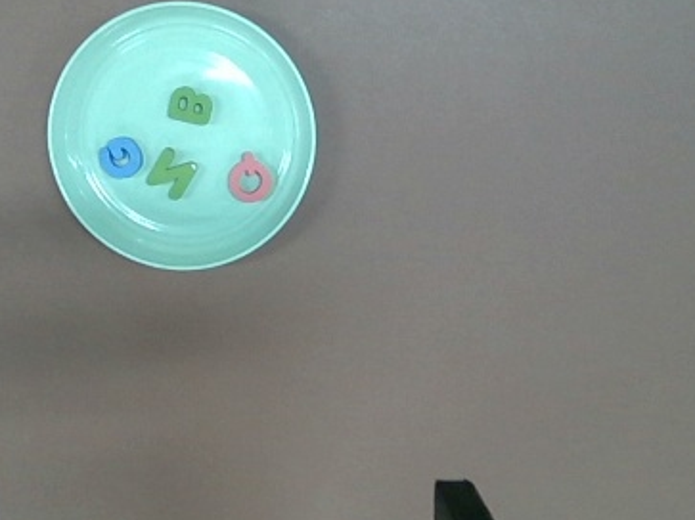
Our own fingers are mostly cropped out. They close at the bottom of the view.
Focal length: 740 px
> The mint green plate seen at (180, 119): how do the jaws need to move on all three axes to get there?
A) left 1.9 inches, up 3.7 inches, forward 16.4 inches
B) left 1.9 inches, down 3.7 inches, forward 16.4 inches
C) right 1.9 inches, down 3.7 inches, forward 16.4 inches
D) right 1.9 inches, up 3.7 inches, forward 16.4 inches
A
